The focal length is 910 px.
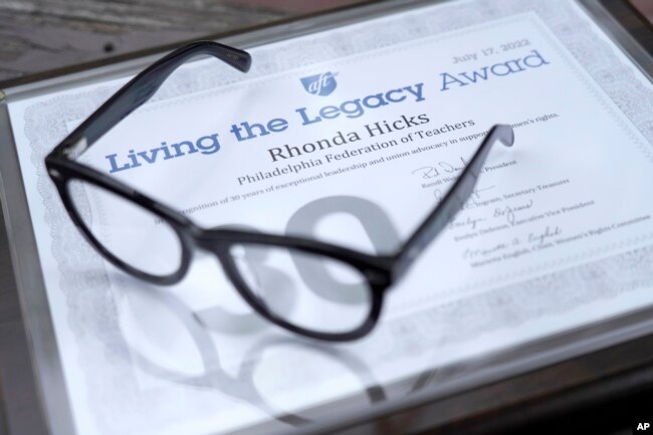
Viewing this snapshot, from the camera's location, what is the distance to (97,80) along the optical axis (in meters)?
0.44

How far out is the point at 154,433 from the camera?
316 millimetres

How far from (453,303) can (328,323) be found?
49mm

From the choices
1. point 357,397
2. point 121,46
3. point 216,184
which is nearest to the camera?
point 357,397

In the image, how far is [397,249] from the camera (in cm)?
33

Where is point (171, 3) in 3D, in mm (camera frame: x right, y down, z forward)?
(-99, -136, 577)

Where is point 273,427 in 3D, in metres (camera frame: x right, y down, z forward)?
(-0.02, 0.07, 0.32)

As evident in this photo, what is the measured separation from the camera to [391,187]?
38 cm

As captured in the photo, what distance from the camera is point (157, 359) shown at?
13.2 inches

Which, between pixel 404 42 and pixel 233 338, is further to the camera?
pixel 404 42

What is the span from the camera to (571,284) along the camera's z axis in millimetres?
351

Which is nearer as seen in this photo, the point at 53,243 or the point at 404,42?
the point at 53,243

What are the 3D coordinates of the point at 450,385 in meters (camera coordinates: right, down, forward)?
(0.04, 0.06, 0.33)

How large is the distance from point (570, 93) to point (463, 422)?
177 mm

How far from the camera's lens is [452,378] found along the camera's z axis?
0.33 metres

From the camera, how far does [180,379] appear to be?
329 millimetres

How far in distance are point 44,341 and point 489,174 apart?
193 millimetres

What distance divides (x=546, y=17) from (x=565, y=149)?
94 millimetres

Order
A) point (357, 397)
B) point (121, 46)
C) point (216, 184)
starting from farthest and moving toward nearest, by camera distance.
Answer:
point (121, 46) → point (216, 184) → point (357, 397)

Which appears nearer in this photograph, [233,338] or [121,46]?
[233,338]

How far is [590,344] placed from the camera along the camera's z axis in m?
0.33

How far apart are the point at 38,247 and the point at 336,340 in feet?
0.43

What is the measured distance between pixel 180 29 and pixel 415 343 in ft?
1.01
